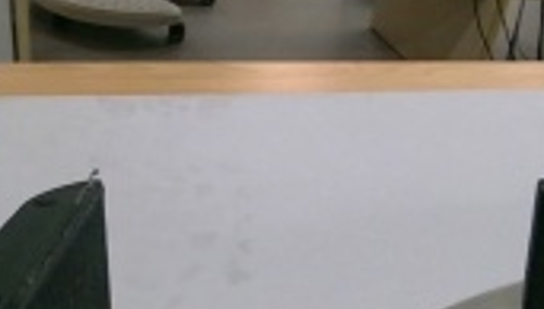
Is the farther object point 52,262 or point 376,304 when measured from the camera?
point 376,304

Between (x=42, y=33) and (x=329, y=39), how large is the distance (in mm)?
850

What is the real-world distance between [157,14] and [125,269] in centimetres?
168.4

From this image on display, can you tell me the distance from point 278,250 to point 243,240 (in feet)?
0.060

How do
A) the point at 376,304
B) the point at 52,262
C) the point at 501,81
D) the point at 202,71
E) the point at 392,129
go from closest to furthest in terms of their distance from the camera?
the point at 52,262 < the point at 376,304 < the point at 392,129 < the point at 202,71 < the point at 501,81

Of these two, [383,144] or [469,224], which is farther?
[383,144]

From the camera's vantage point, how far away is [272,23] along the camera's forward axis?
7.175 feet

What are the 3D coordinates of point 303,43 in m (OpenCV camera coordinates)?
(0.093, -0.332, 2.100)

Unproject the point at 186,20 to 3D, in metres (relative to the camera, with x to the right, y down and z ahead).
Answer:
(-0.262, -0.403, 2.106)

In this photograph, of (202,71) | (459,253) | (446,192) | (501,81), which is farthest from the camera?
(501,81)

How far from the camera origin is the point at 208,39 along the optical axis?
2.017 metres

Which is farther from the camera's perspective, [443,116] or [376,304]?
[443,116]

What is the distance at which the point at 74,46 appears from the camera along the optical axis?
187.6cm

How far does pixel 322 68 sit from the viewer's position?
55.9cm

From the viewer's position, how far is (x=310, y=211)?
37.6 cm

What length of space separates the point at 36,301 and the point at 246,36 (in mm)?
2039

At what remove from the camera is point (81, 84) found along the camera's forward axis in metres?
0.474

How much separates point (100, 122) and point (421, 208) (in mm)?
199

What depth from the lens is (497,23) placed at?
1.766 meters

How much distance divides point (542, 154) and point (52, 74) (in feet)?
1.122

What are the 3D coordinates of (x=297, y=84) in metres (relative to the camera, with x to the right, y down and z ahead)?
(0.018, -0.052, 0.521)

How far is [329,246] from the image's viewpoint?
0.352 meters

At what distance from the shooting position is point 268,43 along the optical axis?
81.04 inches
